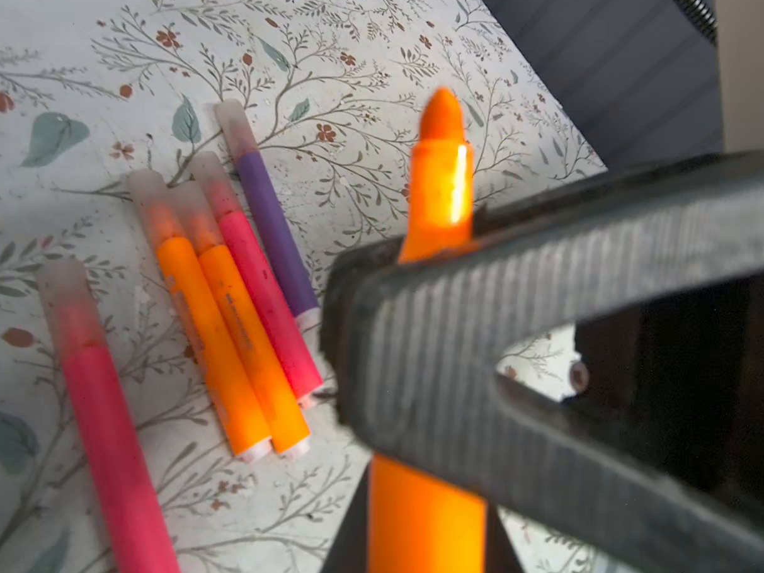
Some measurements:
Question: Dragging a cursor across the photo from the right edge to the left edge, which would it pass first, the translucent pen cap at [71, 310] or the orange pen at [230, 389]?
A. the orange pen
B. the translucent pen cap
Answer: A

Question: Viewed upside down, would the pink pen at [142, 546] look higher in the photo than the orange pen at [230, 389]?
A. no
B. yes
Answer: B

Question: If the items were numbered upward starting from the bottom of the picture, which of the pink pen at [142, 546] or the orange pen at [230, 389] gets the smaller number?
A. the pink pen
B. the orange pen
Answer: A

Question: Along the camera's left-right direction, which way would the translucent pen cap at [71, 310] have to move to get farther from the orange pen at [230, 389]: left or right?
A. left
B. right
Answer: A

